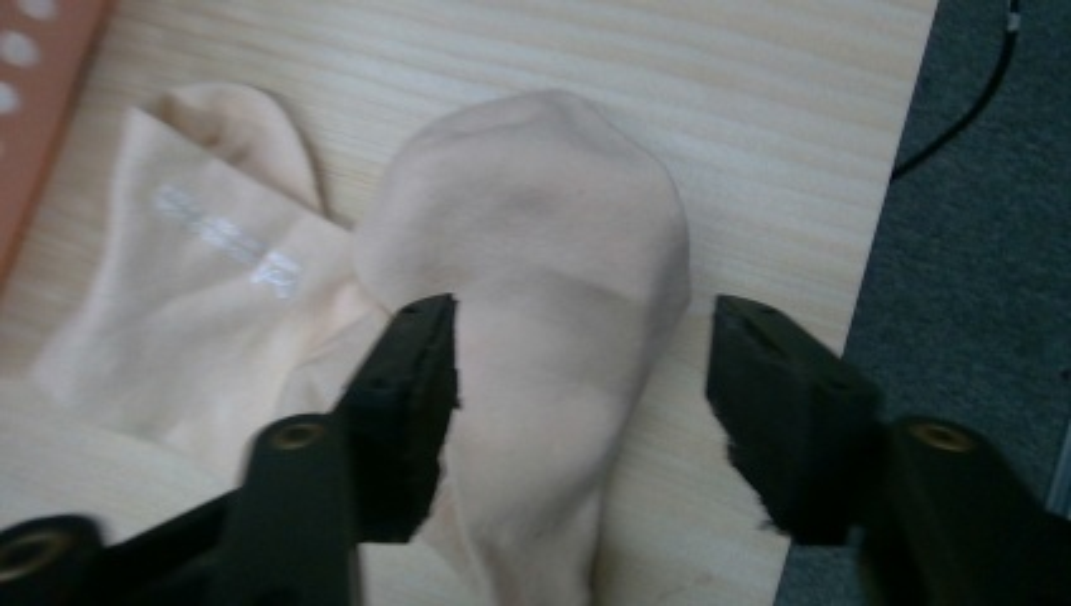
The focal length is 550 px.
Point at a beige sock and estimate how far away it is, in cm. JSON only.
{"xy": [526, 218], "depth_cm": 16.1}
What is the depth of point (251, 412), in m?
0.17
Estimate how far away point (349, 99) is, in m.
0.17
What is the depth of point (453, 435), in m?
0.16
